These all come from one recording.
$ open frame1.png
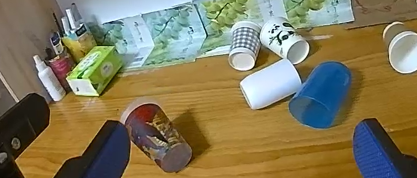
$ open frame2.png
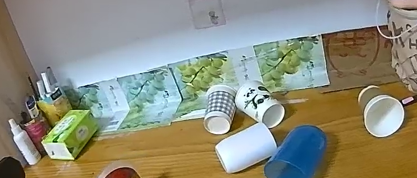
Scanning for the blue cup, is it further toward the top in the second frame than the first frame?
no
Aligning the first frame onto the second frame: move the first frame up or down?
down
